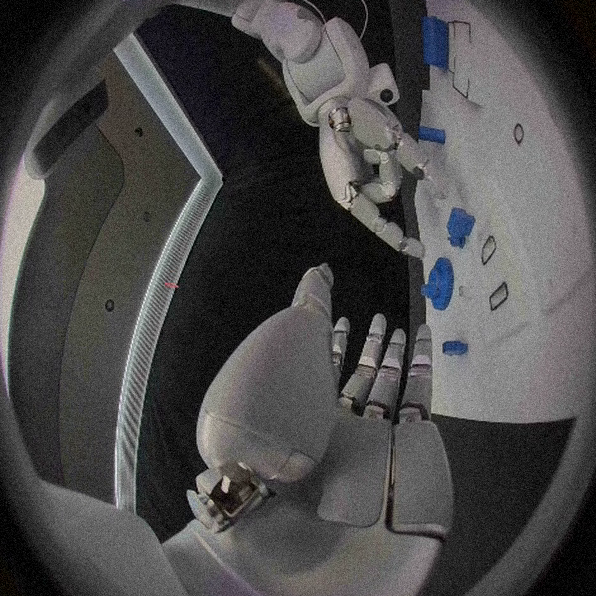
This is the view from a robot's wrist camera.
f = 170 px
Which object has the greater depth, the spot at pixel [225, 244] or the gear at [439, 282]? The spot at pixel [225, 244].
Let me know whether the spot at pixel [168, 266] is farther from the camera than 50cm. Yes.
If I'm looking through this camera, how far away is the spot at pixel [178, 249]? 126.6cm.
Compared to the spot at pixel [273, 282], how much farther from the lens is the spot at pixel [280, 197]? 21.9cm.
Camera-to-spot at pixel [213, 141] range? 133.7cm.
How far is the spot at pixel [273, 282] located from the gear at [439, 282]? 72.8cm.
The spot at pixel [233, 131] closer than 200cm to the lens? Yes.
